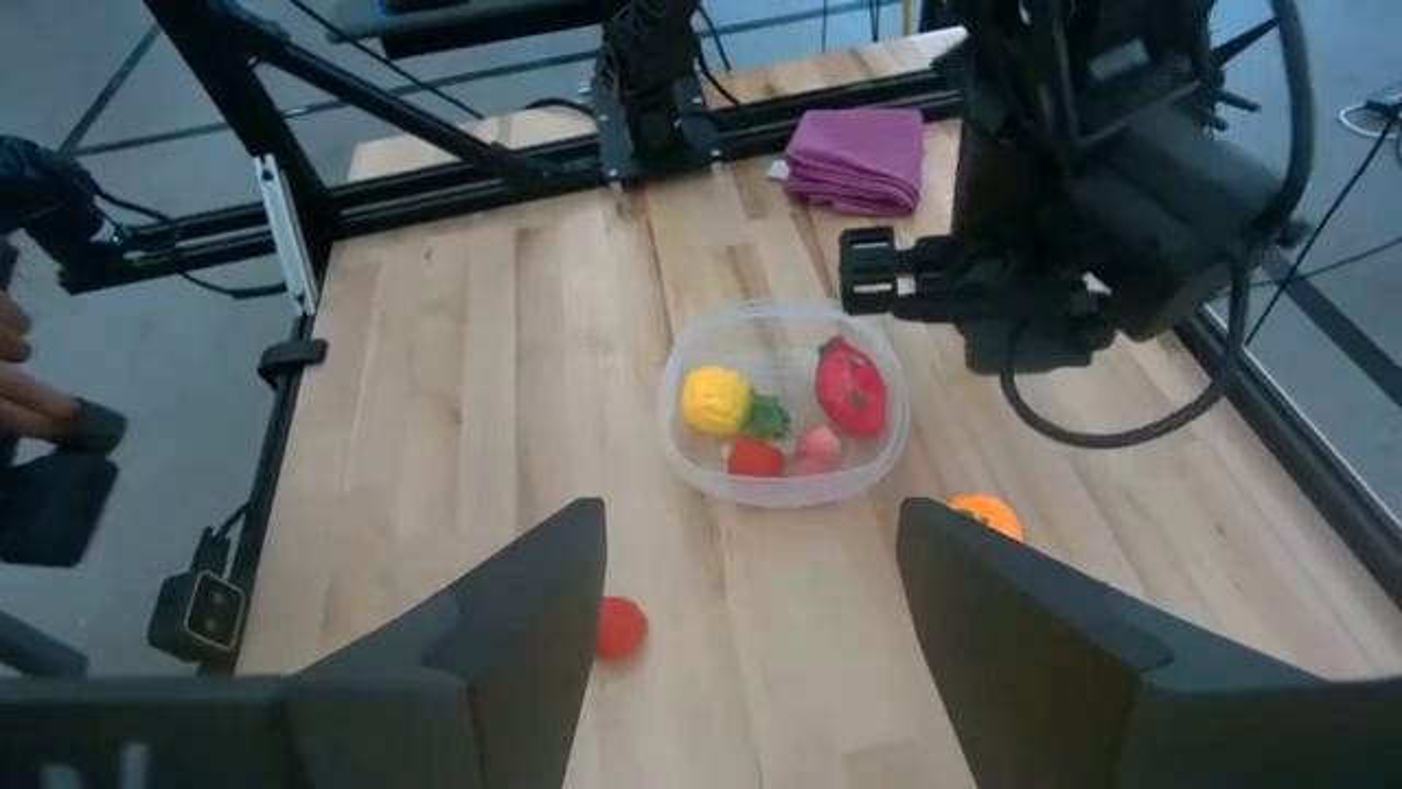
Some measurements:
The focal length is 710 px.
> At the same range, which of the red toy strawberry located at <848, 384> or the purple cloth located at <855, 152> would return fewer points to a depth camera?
the red toy strawberry
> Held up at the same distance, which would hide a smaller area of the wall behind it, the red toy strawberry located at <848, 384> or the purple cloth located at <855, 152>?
the red toy strawberry
